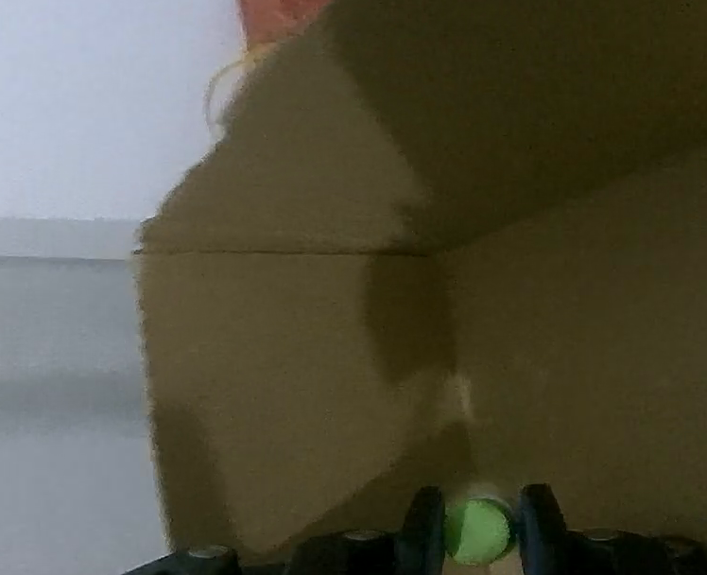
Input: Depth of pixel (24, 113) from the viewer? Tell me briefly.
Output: Somewhere near 24 inches.
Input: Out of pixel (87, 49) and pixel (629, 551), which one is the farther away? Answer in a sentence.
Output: Pixel (87, 49) is more distant.
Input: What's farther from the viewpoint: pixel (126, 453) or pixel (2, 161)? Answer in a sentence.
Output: The more distant is pixel (126, 453).
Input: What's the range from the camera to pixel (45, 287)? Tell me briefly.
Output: Maybe 37 inches.
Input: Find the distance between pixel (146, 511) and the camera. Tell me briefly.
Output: 40 inches.
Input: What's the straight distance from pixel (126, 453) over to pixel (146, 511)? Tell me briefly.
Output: About 4 inches apart.
